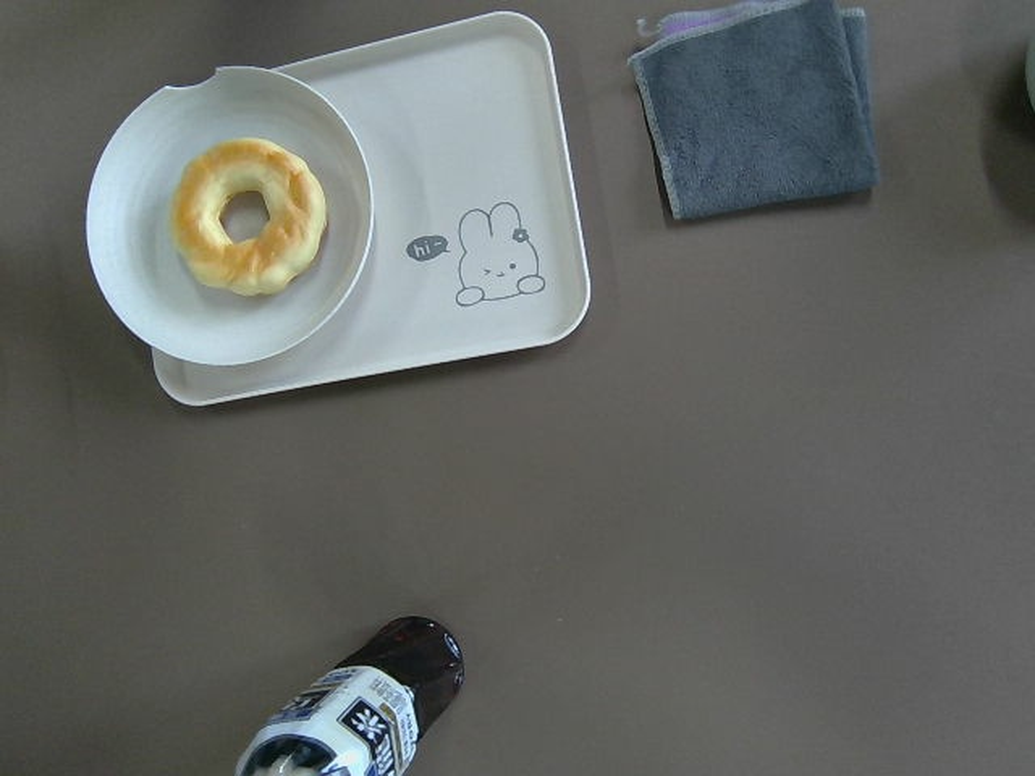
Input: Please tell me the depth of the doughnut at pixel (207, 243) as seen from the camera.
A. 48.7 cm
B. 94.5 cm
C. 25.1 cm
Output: A.
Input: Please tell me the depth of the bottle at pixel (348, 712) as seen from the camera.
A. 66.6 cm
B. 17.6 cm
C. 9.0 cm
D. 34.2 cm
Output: D.
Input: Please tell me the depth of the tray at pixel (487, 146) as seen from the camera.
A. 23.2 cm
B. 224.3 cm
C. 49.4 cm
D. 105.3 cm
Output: C.
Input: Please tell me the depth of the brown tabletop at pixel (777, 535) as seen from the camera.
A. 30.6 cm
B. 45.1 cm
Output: B.
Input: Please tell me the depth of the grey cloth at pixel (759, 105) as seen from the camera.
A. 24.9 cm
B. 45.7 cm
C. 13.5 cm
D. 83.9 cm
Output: B.
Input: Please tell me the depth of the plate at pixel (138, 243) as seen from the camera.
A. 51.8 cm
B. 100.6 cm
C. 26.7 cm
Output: A.
